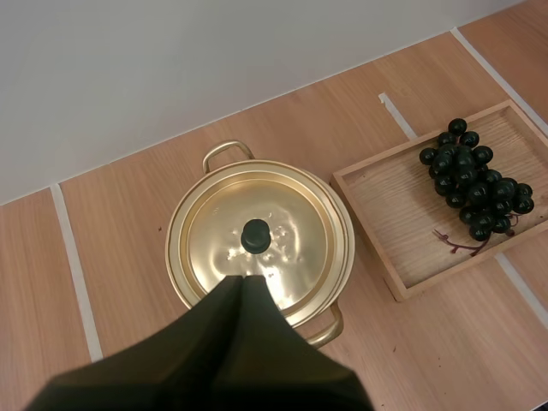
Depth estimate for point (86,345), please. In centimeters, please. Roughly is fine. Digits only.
35

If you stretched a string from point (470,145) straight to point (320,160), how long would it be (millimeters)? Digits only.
180

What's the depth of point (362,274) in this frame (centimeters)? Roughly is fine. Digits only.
38

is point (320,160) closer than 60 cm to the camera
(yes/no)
yes

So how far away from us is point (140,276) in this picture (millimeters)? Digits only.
380

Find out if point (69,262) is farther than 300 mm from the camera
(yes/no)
yes

